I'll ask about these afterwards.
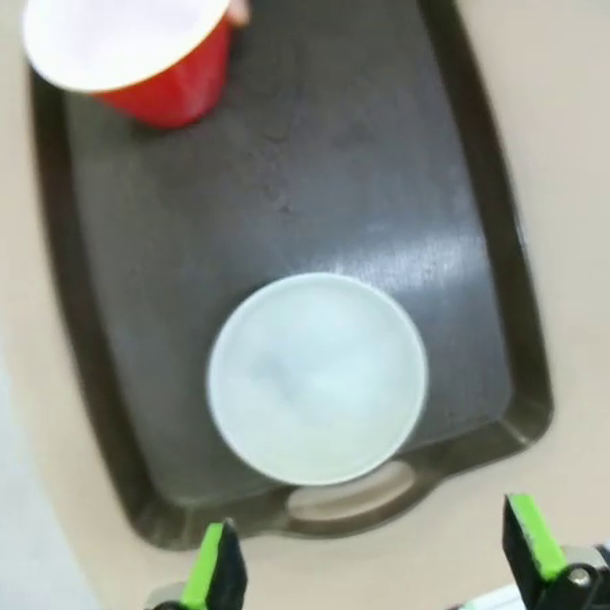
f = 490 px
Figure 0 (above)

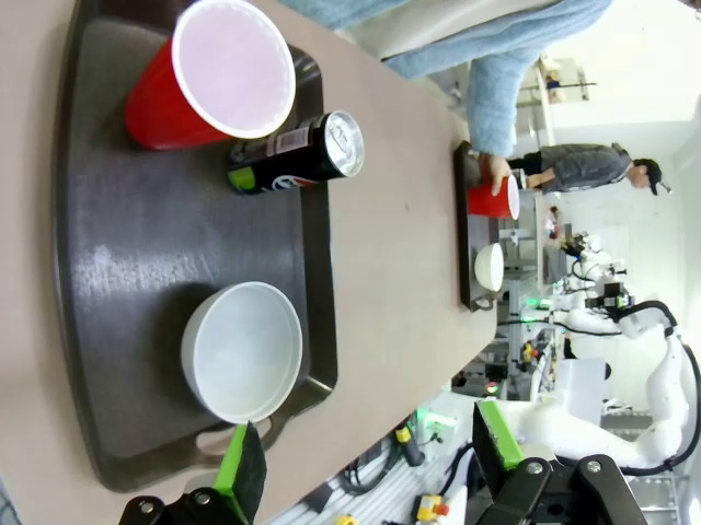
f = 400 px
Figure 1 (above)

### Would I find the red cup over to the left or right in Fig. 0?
left

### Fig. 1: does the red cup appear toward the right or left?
right

